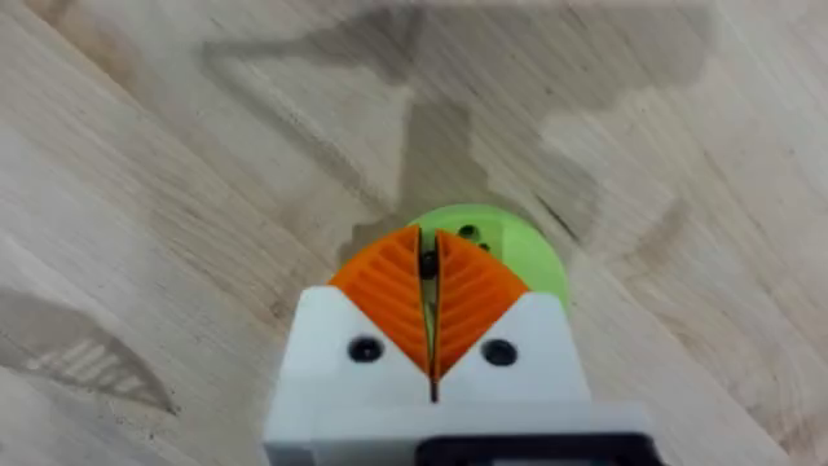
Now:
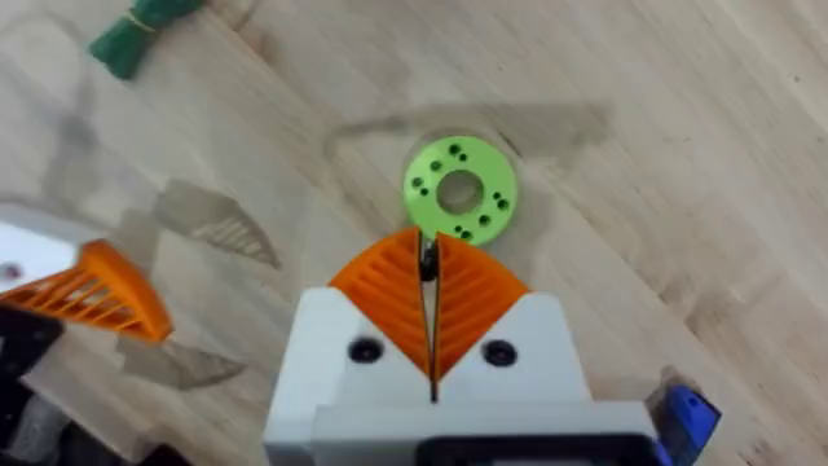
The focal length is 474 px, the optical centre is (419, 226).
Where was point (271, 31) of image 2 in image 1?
[112, 19]
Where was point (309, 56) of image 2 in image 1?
[191, 66]
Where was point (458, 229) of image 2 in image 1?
hidden
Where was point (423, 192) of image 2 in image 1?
hidden
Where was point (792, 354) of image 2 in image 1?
out of view
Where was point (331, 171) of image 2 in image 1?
[249, 265]
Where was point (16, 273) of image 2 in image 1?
out of view
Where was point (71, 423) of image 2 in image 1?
out of view
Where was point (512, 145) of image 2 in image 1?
[563, 221]
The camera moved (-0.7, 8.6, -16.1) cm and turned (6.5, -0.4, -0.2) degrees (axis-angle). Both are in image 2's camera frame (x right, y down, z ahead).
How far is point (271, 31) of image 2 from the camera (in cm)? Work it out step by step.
In image 1: (112, 19)
Lens distortion: small
With the camera's turn undone = (112, 19) rotated by (-6.5, 0.4, 0.2) degrees = (130, 80)
Parallax in x = 130 − 271 = -141 px
Pixels from centre = 130 − 419 = -289 px
Depth = (focal length × move right − pixels from centre × move ahead) ÷ parallax = (474 × (-0.7) − (-289) × (-16.1)) ÷ (-141) = (-331.8 − 4652.9) ÷ (-141) = -4984.7 ÷ (-141) = 35.4 cm
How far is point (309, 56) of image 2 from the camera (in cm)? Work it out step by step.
In image 1: (191, 66)
Lens distortion: small
With the camera's turn undone = (191, 66) rotated by (-6.5, 0.4, 0.2) degrees = (202, 124)
Parallax in x = 202 − 309 = -107 px
Pixels from centre = 202 − 419 = -217 px
Depth = (focal length × move right − pixels from centre × move ahead) ÷ parallax = (474 × (-0.7) − (-217) × (-16.1)) ÷ (-107) = (-331.8 − 3493.7) ÷ (-107) = -3825.5 ÷ (-107) = 35.8 cm
